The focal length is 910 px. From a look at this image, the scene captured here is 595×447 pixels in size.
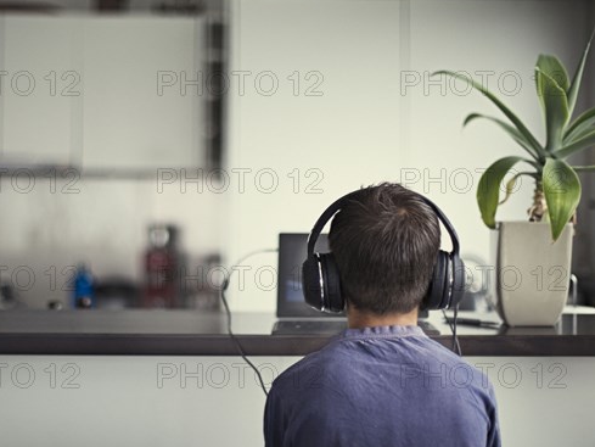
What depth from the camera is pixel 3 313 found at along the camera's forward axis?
2160mm

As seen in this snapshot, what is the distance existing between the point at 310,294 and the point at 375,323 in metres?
0.16

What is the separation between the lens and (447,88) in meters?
3.83

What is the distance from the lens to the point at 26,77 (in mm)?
4152

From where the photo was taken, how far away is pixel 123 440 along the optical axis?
1.84 meters

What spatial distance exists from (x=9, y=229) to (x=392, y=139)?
79.0 inches

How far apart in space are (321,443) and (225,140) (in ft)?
9.49

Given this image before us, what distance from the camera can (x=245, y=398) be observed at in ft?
6.07

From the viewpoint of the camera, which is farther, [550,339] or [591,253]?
[591,253]

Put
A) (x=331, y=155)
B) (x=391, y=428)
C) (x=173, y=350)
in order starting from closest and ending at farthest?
(x=391, y=428) < (x=173, y=350) < (x=331, y=155)

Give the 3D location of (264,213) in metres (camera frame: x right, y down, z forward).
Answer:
(-0.14, -0.04, 3.80)

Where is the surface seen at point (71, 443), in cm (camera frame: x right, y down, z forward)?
(-46, 45, 183)

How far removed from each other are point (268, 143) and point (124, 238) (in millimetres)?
1081

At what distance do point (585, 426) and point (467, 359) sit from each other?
0.28 m

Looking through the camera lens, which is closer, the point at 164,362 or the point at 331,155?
the point at 164,362

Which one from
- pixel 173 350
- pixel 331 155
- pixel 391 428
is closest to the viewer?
pixel 391 428

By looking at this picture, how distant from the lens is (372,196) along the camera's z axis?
123 cm

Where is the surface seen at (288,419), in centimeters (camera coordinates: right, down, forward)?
(-1, 26, 118)

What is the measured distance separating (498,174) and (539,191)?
5.7 inches

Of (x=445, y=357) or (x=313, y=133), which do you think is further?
(x=313, y=133)

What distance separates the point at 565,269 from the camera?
6.27 ft

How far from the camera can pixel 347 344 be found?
1.21m

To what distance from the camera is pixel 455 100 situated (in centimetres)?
383
